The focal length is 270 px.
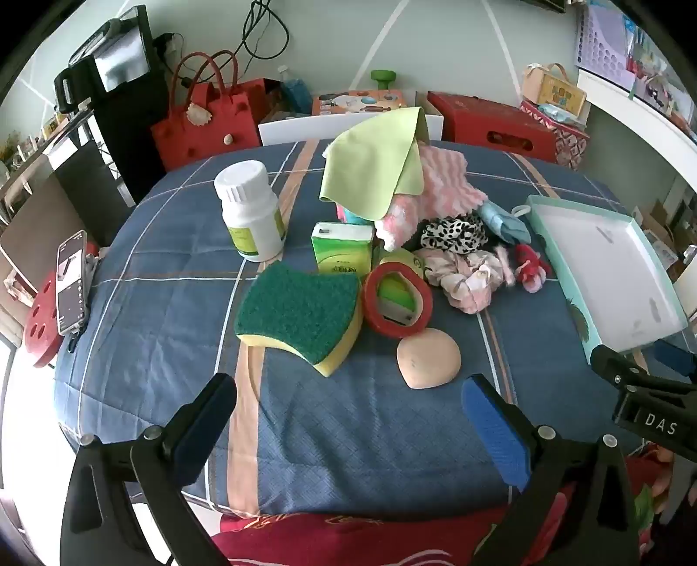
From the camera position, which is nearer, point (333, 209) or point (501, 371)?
point (501, 371)

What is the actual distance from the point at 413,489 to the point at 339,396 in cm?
8.9

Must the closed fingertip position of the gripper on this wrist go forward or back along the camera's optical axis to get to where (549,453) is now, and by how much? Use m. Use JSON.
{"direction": "back", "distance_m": 0.080}

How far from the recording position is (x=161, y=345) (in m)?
0.22

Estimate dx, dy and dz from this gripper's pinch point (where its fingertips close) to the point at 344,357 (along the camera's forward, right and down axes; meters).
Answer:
(0.061, -0.001, 0.007)

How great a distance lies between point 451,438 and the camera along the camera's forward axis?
165 millimetres

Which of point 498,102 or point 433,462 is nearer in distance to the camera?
point 433,462

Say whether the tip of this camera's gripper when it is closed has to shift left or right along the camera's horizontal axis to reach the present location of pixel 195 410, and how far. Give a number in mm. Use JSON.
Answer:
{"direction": "left", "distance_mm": 49}

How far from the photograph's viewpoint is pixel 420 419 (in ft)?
0.58

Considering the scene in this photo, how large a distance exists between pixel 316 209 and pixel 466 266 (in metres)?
0.19

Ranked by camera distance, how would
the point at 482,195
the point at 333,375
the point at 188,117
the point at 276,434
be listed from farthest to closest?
the point at 188,117
the point at 482,195
the point at 333,375
the point at 276,434

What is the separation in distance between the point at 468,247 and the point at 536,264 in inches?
3.52

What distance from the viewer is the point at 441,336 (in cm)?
19.8

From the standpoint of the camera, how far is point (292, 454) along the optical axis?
167mm

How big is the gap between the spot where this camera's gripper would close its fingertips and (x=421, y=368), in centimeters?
7.8

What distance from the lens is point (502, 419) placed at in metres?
0.07

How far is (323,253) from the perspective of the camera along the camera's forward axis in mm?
214

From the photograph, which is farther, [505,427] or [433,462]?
[433,462]

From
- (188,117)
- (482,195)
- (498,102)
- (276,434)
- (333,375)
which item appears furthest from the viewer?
(498,102)

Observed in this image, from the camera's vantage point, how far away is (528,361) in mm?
191

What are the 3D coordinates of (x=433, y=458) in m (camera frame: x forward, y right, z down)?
(0.159, 0.061, 0.112)

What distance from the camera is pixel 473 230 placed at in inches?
8.22

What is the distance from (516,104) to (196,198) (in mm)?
989

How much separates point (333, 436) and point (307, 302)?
99 mm

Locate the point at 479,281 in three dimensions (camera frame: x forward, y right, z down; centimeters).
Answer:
(21.0, 11.4, -1.6)

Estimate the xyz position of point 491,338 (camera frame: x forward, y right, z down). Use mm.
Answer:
(208, 126, 34)

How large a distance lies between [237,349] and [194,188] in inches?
13.45
